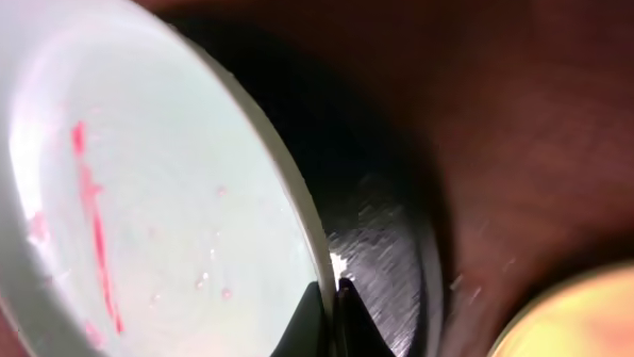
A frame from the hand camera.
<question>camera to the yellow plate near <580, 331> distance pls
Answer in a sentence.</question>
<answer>Seen from the camera, the yellow plate near <580, 331> lies at a depth of 0.172 m.</answer>
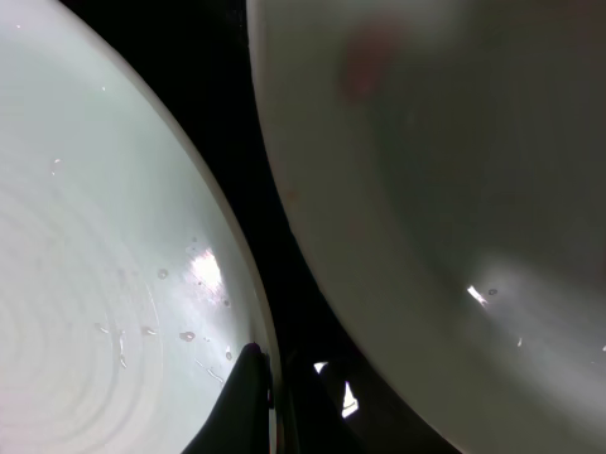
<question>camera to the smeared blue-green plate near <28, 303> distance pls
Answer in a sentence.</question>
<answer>Seen from the camera, the smeared blue-green plate near <28, 303> lies at a depth of 0.108 m.</answer>
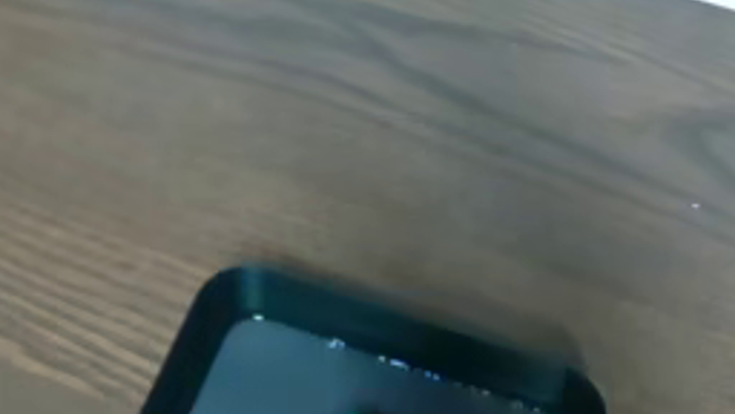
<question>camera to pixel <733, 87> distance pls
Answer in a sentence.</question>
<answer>Seen from the camera, pixel <733, 87> lies at a depth of 0.535 m.</answer>
